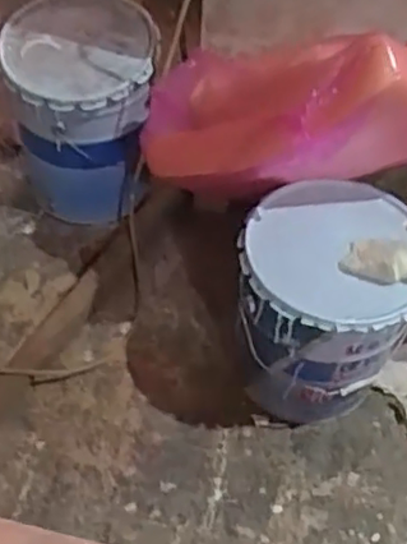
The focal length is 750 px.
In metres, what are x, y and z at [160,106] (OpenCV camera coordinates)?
(-0.077, -0.284, 1.354)

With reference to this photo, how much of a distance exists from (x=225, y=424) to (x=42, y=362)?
36.0cm

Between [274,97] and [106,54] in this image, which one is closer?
[274,97]

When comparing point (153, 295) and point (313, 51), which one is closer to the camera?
point (313, 51)

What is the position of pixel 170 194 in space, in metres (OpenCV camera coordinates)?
(-0.076, -0.172, 1.737)

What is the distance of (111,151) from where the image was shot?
1.51 meters

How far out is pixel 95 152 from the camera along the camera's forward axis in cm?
150.3

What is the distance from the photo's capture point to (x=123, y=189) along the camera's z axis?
1612 millimetres

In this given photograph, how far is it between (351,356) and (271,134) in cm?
35.9

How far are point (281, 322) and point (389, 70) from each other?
38.9 cm

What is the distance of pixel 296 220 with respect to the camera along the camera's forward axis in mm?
1225

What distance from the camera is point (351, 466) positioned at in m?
1.31

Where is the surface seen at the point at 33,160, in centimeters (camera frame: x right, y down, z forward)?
(-36.9, -23.9, 165.7)

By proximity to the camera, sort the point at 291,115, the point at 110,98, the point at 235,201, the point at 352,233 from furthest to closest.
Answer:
1. the point at 235,201
2. the point at 110,98
3. the point at 352,233
4. the point at 291,115

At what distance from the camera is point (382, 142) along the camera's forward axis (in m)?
1.13

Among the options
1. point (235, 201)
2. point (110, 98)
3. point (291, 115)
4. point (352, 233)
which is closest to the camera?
point (291, 115)

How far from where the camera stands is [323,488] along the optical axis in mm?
1275

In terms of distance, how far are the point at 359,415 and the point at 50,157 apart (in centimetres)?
80.4

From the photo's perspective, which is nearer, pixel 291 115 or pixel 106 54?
pixel 291 115

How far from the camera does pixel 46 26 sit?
1588 mm

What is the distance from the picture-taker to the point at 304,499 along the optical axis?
126.0 cm

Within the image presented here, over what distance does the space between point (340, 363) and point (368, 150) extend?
324mm

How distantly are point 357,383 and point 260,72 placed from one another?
0.53 metres
